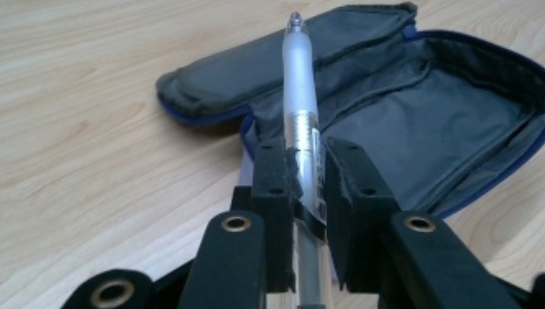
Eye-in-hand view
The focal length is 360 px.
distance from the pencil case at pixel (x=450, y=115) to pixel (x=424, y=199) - 3.4in
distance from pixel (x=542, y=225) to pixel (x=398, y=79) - 5.7in
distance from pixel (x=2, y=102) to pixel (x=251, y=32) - 8.7in
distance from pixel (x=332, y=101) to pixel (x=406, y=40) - 3.5in
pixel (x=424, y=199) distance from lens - 8.6in
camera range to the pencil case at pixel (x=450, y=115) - 10.6in
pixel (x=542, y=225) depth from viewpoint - 8.7in
